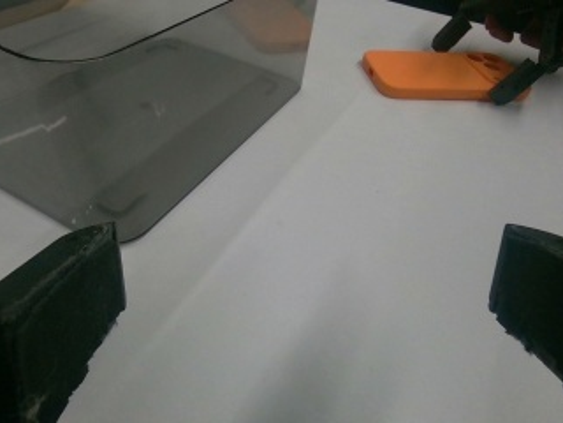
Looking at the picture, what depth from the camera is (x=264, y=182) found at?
0.805 feet

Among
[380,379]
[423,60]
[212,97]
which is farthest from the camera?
[423,60]

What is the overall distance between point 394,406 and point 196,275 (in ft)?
0.354

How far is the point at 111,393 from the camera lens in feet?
0.492

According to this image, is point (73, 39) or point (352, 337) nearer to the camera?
point (352, 337)

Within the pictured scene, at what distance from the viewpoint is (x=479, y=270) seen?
0.218 m

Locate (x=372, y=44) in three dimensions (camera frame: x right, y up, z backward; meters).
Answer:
(0.098, 0.181, -0.418)

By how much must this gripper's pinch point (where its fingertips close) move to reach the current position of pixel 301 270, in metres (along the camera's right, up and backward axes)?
(0.004, -0.024, -0.089)

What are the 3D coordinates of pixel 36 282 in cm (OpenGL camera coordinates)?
(-4.0, -1.2, -6.1)

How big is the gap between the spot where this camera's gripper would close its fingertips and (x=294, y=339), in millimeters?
80

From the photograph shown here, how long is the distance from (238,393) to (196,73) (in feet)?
0.479

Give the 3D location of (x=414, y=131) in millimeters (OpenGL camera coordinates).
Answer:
(107, 65, -310)

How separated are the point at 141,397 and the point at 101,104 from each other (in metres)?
0.115

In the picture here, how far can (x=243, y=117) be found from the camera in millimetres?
252

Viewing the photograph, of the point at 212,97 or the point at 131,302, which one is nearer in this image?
the point at 131,302

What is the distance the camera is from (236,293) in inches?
7.41

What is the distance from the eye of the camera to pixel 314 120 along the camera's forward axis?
0.990ft

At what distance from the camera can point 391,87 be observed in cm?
33.6

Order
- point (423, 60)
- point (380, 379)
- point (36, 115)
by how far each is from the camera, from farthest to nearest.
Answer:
point (423, 60), point (380, 379), point (36, 115)

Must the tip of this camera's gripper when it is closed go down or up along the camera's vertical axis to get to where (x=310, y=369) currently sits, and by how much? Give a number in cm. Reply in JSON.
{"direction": "down", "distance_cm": 6.1}

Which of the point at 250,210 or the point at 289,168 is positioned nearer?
the point at 250,210

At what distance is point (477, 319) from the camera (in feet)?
0.639

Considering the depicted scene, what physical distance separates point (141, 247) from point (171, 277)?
0.084ft

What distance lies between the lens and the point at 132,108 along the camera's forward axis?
156mm

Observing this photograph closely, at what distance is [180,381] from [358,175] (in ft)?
0.561

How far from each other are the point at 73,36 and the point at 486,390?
373 millimetres

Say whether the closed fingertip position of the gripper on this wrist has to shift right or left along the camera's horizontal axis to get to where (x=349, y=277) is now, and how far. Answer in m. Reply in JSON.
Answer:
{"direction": "right", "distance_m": 0.029}
